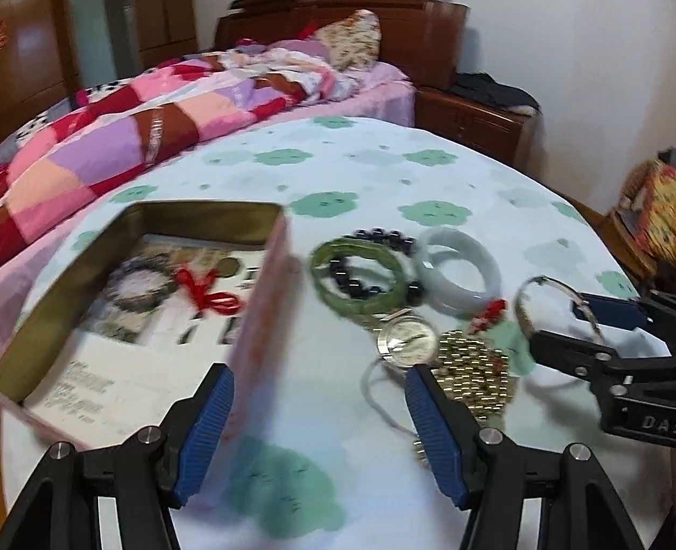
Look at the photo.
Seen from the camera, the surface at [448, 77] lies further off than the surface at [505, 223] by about 1007 millimetres.
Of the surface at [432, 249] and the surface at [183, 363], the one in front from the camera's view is the surface at [183, 363].
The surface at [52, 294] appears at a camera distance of 158 millimetres.
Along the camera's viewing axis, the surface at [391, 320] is 190 millimetres out.
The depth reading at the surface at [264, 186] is 336 millimetres.
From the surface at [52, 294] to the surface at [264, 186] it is 236 millimetres.
